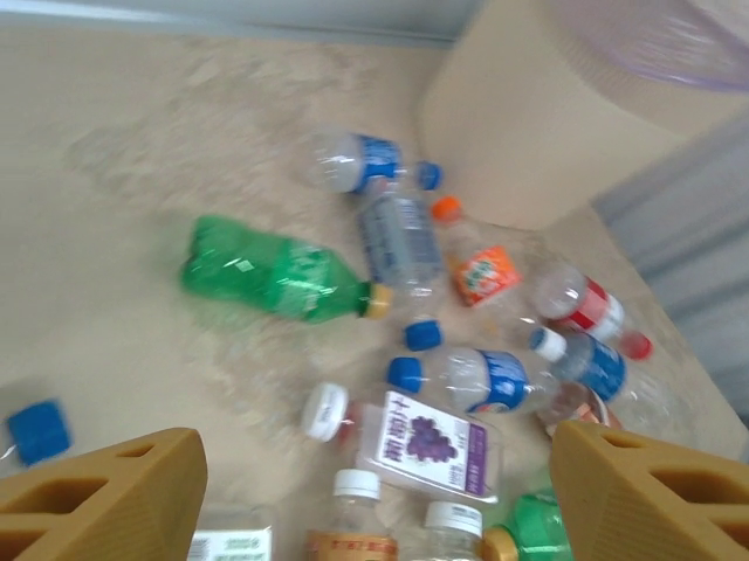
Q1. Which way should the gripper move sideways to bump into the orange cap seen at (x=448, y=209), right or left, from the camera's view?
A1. Right.

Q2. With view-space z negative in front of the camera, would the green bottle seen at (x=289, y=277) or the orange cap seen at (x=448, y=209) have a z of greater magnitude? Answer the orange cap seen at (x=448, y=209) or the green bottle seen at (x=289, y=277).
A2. The orange cap.

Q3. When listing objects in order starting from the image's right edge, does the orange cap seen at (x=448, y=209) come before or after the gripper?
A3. Before.

